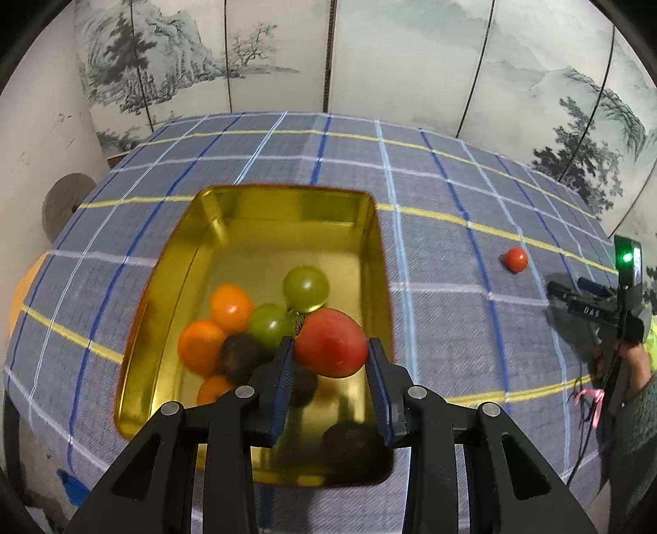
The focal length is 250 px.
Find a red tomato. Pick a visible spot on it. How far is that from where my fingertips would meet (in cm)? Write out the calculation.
Where the fingertips would meet: at (328, 343), depth: about 13.1 cm
Red tomato: at (331, 344), depth: about 10.0 cm
Ahead = object depth - fingertip depth = 10.0 - 13.1 = -3.1 cm
Right of the fingertips: about 0.1 cm
Down from the fingertips: about -0.8 cm
Distance = sqrt(ahead^2 + right^2 + down^2) = sqrt((-3.1)^2 + 0.1^2 + (-0.8)^2) = 3.2 cm
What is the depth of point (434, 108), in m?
0.678
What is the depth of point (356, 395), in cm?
17.0
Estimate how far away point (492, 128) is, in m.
0.655
